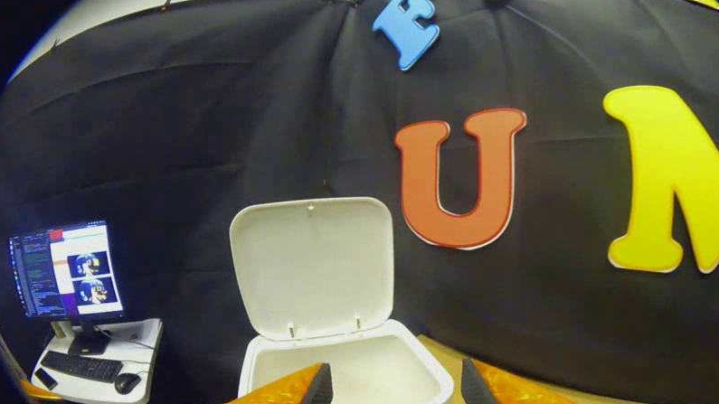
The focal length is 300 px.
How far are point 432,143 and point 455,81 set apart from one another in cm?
15.6

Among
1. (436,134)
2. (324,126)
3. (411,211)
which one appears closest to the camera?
(436,134)

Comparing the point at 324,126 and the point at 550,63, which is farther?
the point at 324,126

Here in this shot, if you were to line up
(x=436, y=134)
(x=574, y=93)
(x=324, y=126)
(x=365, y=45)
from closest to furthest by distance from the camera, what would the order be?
1. (x=574, y=93)
2. (x=436, y=134)
3. (x=365, y=45)
4. (x=324, y=126)

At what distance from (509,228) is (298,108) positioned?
680mm

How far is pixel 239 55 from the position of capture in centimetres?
78.3

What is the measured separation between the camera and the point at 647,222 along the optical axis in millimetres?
241

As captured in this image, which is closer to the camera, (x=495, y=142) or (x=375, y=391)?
(x=375, y=391)

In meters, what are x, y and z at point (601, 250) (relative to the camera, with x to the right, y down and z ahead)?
(0.346, 0.067, 0.303)

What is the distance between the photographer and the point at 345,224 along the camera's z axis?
33.8 cm

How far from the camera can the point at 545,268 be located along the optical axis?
38.4cm

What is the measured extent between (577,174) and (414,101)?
0.394m

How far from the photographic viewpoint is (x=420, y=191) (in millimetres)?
610

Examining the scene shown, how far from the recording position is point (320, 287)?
13.44 inches

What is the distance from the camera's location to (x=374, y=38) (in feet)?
2.342

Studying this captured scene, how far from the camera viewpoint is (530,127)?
0.399 metres

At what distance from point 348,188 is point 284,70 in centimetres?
47.9

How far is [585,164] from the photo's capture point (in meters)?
0.326

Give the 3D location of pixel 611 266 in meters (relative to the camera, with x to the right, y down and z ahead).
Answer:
(0.359, 0.091, 0.288)

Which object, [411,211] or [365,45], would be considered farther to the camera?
[365,45]

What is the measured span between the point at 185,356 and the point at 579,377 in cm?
124.1

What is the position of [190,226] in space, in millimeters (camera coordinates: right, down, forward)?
(-590, 73, 880)

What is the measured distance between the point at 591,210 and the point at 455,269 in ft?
0.999
